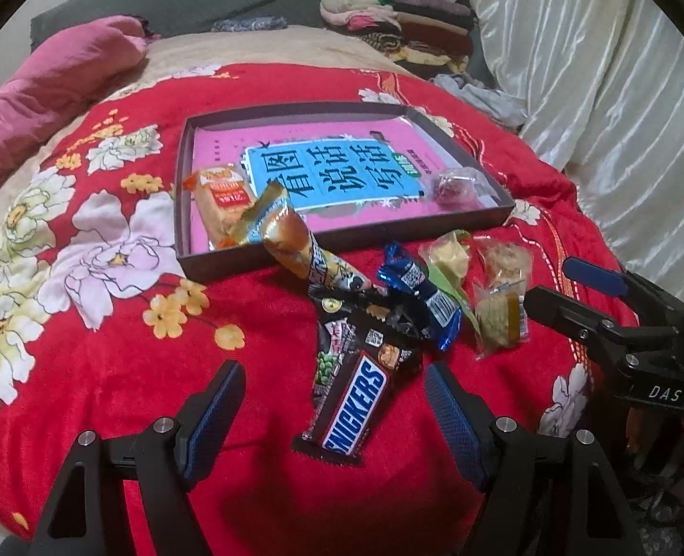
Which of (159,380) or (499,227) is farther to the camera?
(499,227)

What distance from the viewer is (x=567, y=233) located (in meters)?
0.305

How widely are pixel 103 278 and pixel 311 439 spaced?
17.3 centimetres

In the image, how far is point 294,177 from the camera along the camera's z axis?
0.868 feet

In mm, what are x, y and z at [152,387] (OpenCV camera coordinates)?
(-106, 60, 131)

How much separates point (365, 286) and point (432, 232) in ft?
0.298

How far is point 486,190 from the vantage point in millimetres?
259

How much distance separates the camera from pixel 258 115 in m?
0.308

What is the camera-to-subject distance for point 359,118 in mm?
355

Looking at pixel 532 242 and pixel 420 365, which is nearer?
pixel 420 365

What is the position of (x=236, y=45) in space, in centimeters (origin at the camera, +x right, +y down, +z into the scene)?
(-36.3, -81.6, 74.2)

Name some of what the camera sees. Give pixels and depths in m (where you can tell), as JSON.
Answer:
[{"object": "orange snack pack", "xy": [223, 199], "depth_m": 0.192}, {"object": "round red candy", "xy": [449, 185], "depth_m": 0.251}, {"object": "white curtain", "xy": [583, 56]}, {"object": "blue wrapper", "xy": [421, 290], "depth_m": 0.162}, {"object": "gold tube snack", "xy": [306, 252], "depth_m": 0.154}, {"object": "red floral blanket", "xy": [106, 366], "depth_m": 0.129}]

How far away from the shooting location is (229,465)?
0.124 m

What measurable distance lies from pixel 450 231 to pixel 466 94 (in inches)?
57.47

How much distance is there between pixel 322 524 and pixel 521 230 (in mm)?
306

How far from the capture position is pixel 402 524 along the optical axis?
0.119 metres

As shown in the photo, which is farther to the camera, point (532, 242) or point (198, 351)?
point (532, 242)

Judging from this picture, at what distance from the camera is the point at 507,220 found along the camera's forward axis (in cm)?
27.5
